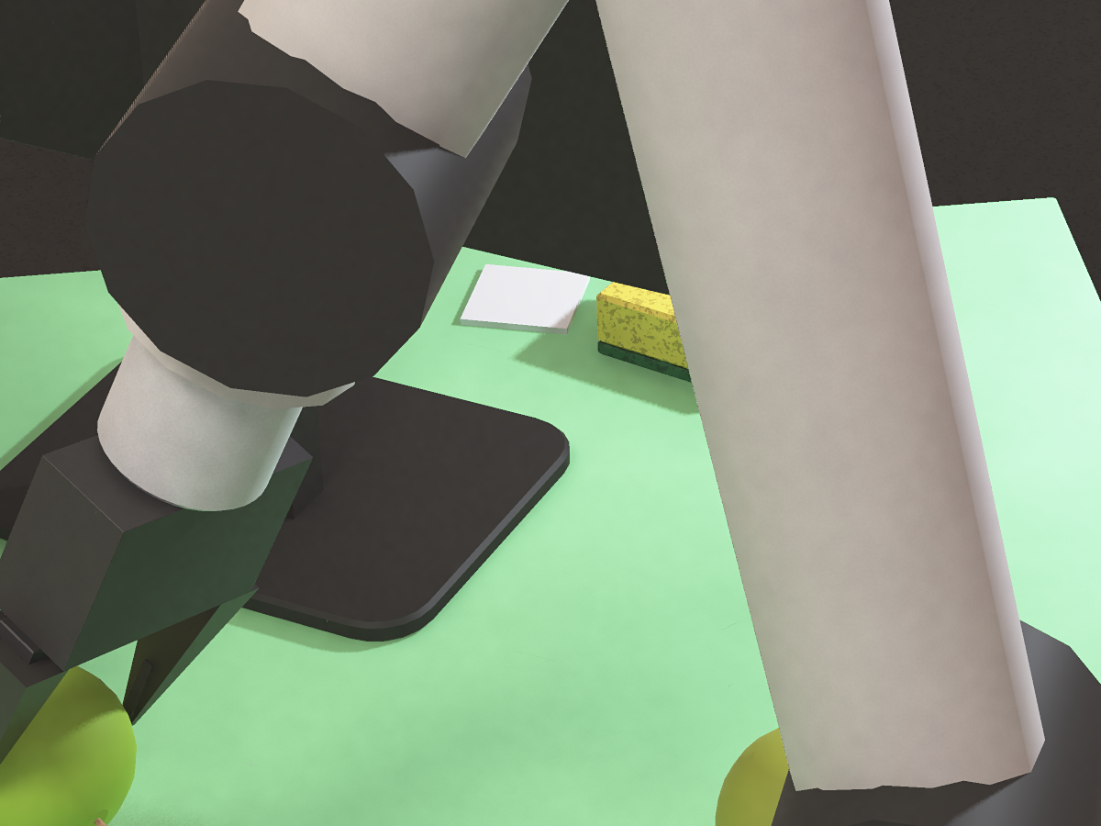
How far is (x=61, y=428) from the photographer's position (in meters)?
1.693

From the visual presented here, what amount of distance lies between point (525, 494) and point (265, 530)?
36.9cm

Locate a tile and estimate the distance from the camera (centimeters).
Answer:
[525, 299], 178.7 centimeters

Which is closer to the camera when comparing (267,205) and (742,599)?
(267,205)

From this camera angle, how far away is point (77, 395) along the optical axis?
5.689 ft

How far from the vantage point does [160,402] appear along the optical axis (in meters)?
1.200

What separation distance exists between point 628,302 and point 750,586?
0.562 metres

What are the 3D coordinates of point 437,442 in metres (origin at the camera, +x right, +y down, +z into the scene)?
(-0.049, 0.013, 1.674)

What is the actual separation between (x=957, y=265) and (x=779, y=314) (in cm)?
71.7

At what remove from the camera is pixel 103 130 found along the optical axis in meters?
1.602

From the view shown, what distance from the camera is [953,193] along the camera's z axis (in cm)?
373.6

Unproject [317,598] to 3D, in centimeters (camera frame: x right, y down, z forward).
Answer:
(-9.6, 7.6, 157.8)

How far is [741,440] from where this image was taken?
113.4 cm

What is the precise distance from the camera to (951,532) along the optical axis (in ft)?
3.773

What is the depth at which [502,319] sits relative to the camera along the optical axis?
1772mm

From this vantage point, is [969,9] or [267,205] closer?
[267,205]

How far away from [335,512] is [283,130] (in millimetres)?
542

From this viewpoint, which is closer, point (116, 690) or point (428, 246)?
point (428, 246)
